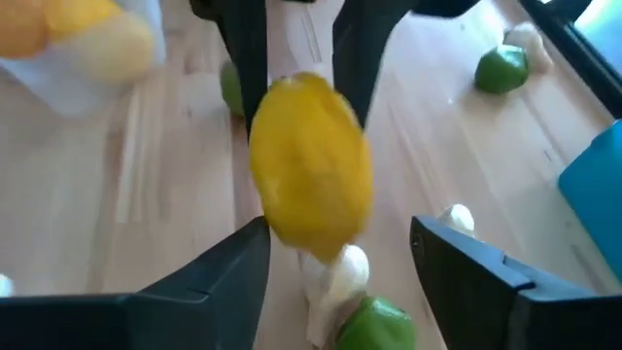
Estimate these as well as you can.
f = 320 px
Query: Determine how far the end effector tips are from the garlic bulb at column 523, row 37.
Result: 36.2 cm.
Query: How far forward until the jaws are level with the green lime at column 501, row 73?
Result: 23.8 cm.
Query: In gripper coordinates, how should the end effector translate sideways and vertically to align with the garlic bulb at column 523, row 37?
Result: Right: 21.6 cm, up: 7.7 cm.
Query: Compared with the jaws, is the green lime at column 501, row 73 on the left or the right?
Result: Right.
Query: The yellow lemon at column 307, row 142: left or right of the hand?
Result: Left.
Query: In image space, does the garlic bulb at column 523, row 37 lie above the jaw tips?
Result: Yes.
